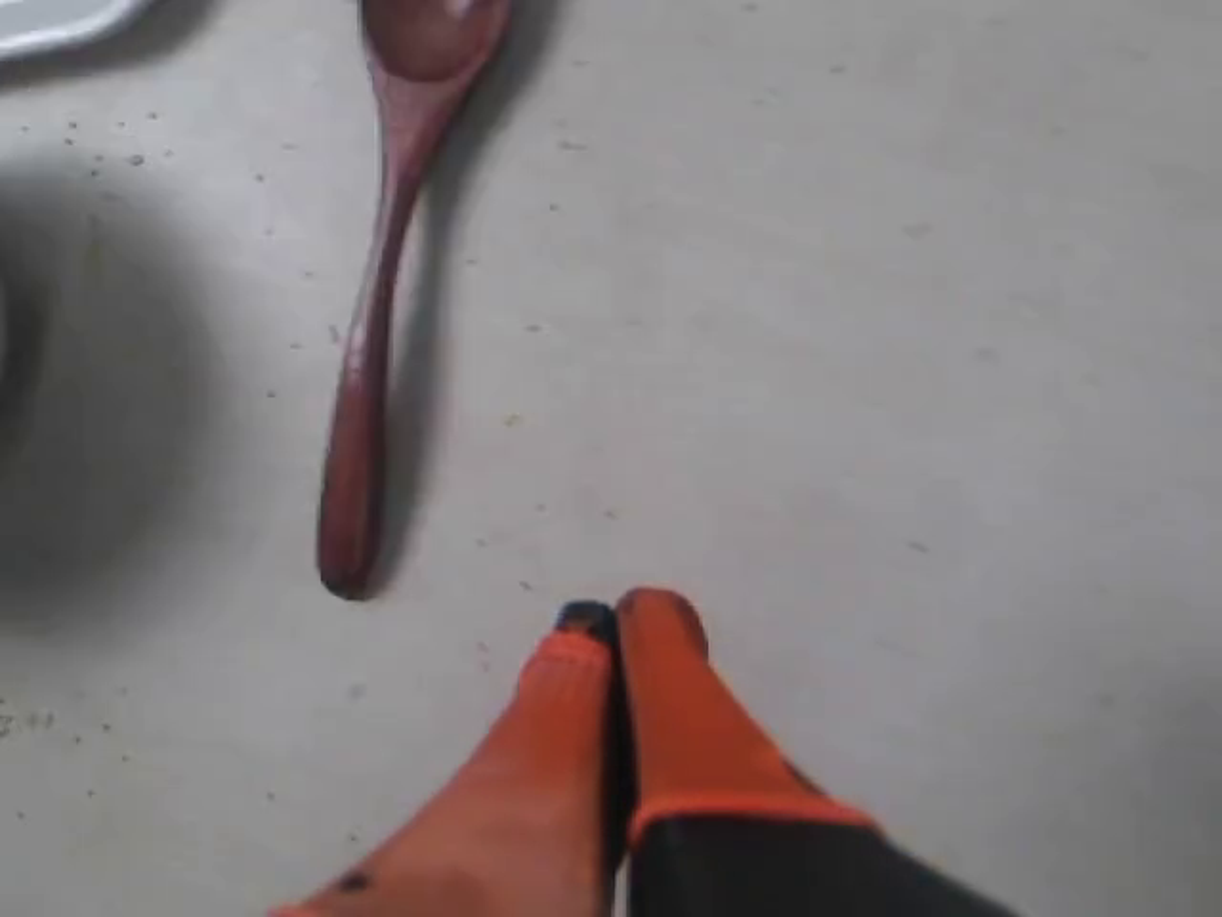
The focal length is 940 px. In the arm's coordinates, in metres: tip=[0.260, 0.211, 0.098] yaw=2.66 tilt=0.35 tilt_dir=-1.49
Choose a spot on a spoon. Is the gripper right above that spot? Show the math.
Spoon: at (430, 46)
Where the gripper would land: (693, 532)
Gap right in the image ≈ -0.068 m
Gap up in the image ≈ 0.118 m
Image right, in the arm's axes = (cos(yaw), sin(yaw)) = (cos(2.66), sin(2.66)) = (-0.886, 0.463)
Image up, in the arm's axes = (-sin(yaw), cos(yaw)) = (-0.463, -0.886)
Move = gap right × image right + gap up × image up = -0.068 × (-0.886, 0.463) + 0.118 × (-0.463, -0.886) = (0.006, -0.136) m
New position = tip + move = (0.260, 0.211) + (0.006, -0.136) = (0.266, 0.075) m
Length of the move = √(0.006² + (-0.136)²) = 0.136 m
Lined up (within 0.02 m)? 0.136 ≥ 0.02, so no
